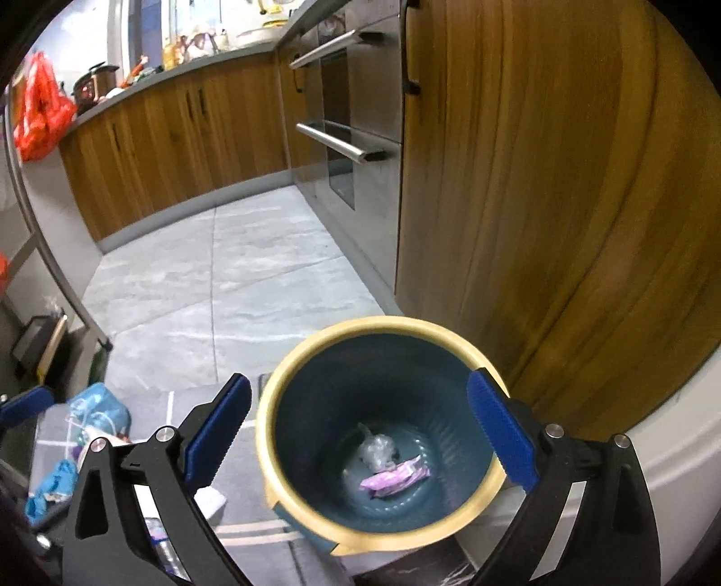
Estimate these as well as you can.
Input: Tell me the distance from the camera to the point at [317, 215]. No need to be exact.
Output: Around 1076 millimeters.
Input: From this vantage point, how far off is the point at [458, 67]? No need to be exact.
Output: Around 205 millimeters.
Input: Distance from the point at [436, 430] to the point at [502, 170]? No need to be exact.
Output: Around 390 millimeters.
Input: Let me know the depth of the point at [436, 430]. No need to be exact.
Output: Around 410 millimeters.
